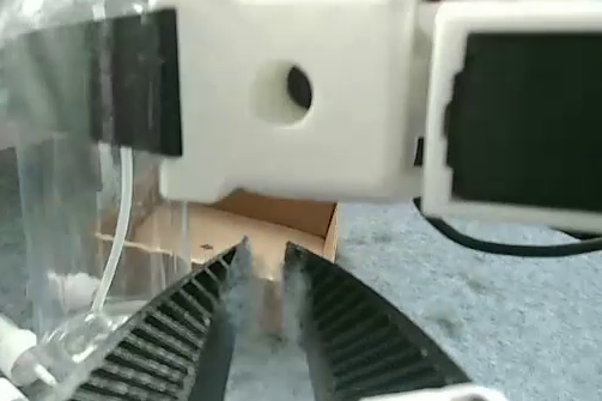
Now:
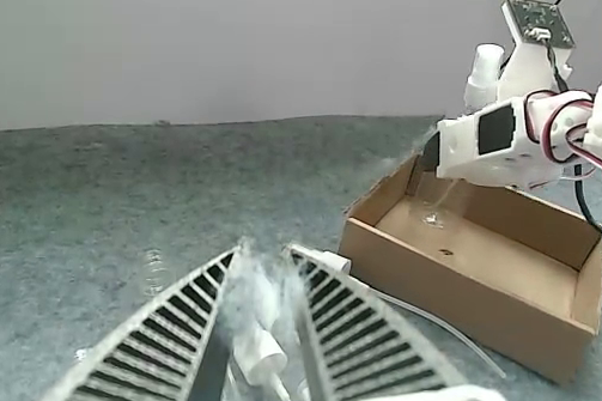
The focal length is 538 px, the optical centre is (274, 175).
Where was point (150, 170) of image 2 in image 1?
out of view
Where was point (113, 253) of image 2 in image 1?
out of view
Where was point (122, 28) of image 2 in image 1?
out of view
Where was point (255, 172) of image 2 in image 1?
out of view
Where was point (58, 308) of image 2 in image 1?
out of view
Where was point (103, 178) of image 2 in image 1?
out of view
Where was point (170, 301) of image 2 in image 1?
on the gripper
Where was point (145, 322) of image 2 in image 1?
on the gripper
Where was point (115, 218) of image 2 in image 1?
out of view
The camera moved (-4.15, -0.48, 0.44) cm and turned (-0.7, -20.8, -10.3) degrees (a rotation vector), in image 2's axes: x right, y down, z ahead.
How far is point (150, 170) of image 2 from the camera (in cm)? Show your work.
In image 1: out of view, so can't triangulate
Estimated depth ≈ 43.0 cm
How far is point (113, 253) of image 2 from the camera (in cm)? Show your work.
In image 1: out of view, so can't triangulate
Estimated depth ≈ 33.7 cm
